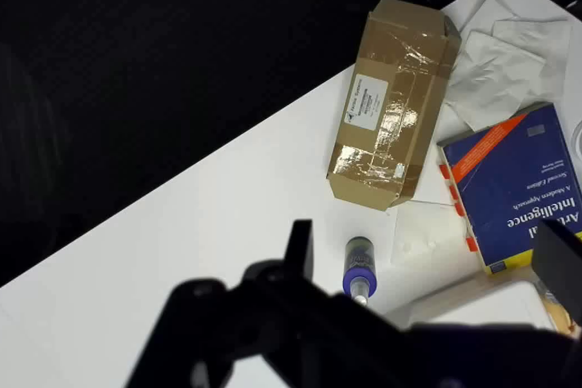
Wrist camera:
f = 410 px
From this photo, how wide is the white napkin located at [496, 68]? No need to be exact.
12 cm.
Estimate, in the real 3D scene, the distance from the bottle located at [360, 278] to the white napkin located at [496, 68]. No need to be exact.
39 cm.
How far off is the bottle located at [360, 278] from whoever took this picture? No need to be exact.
59 cm.
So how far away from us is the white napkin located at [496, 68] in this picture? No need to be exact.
65 cm.
